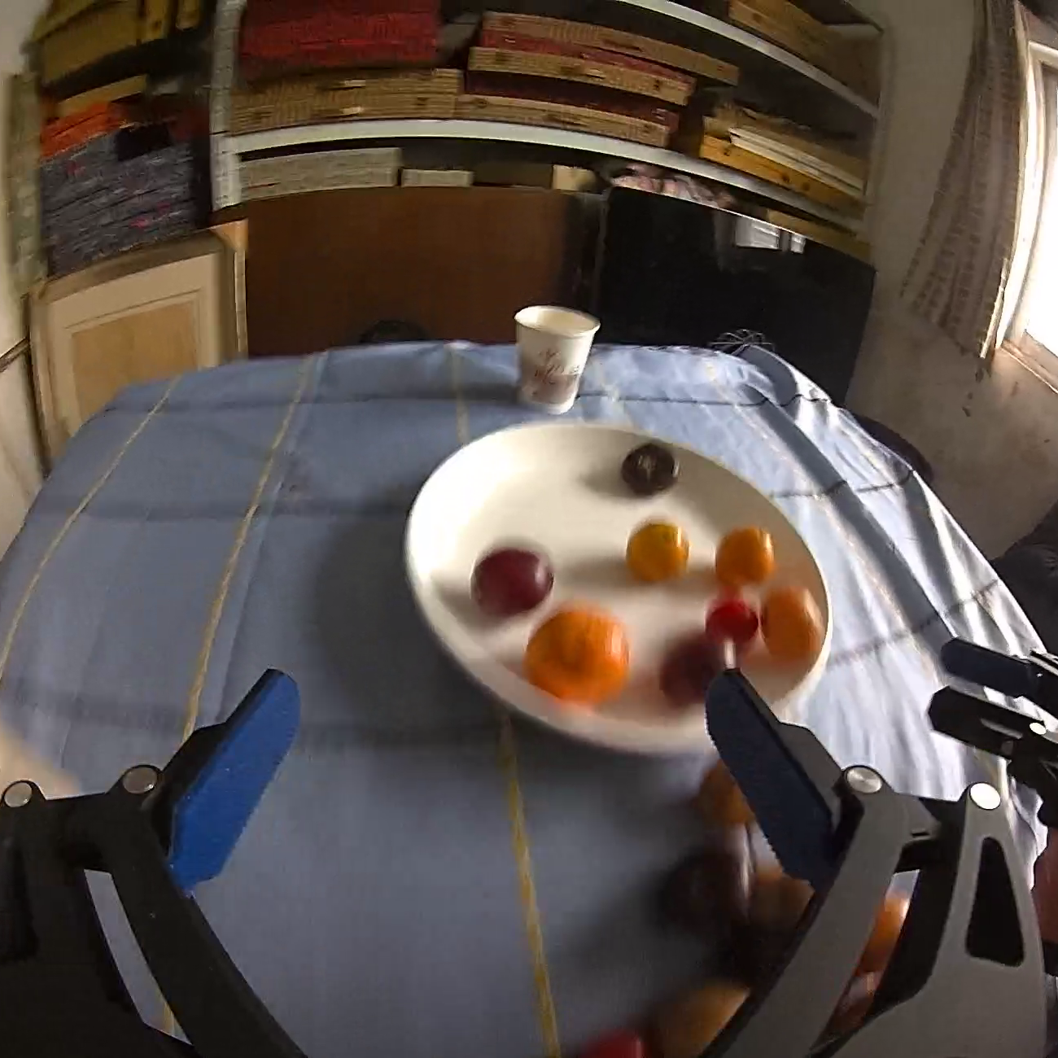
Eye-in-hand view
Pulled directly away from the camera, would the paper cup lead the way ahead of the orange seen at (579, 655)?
yes
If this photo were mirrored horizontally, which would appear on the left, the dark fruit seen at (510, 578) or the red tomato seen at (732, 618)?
the red tomato
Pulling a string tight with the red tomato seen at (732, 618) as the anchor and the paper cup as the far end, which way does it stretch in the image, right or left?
left
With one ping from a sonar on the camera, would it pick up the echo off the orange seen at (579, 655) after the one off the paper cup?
no
